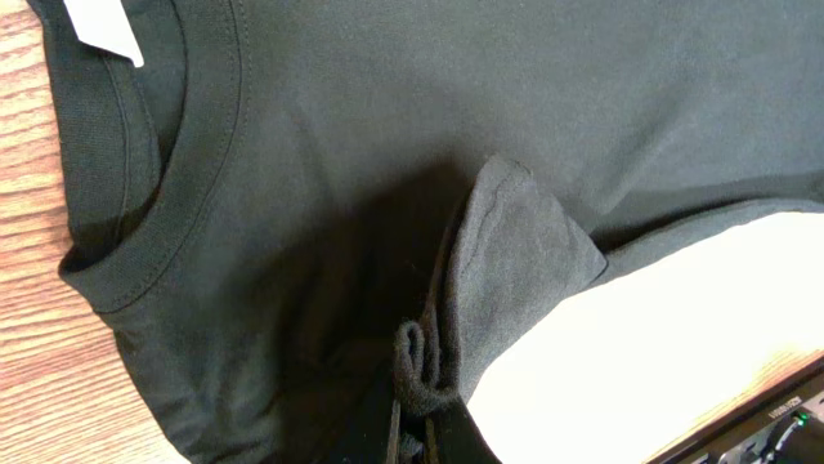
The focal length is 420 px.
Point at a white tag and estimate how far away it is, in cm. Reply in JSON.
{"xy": [104, 23], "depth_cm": 14.2}
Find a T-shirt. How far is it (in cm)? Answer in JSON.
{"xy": [367, 173], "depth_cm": 20.3}
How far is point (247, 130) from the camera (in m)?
0.17
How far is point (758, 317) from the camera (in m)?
0.39
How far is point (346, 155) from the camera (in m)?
0.20
